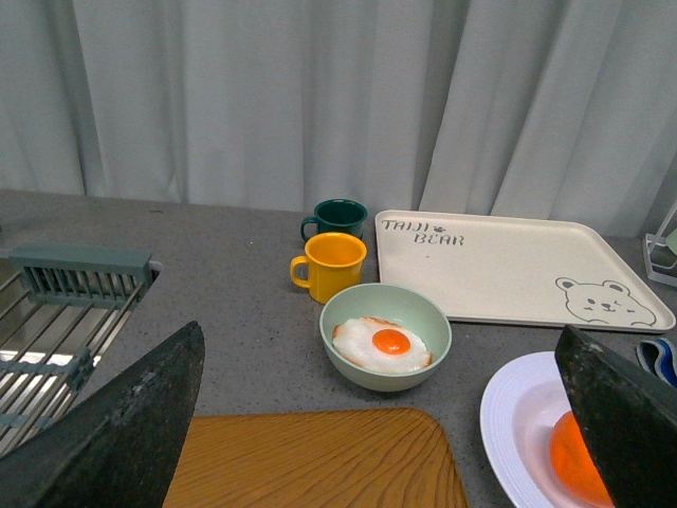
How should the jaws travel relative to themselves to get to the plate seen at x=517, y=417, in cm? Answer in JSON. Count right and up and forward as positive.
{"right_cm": 15.8, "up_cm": -25.2, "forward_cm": 18.6}
